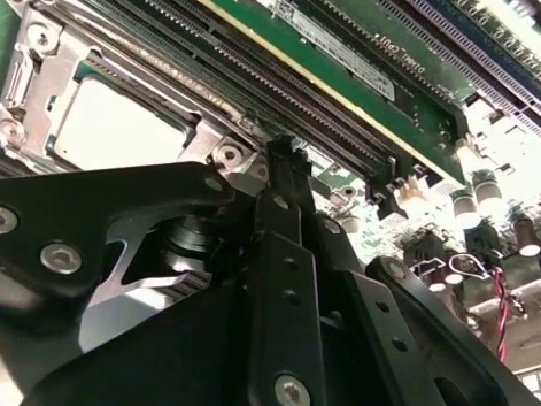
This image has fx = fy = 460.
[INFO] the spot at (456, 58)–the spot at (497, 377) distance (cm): 7.5
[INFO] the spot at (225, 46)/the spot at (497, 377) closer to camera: spot at (497, 377)
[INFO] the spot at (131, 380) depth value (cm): 6.2
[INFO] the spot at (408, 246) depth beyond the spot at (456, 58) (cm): 6.9
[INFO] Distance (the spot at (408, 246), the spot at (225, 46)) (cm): 10.8
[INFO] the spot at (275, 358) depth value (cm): 6.7
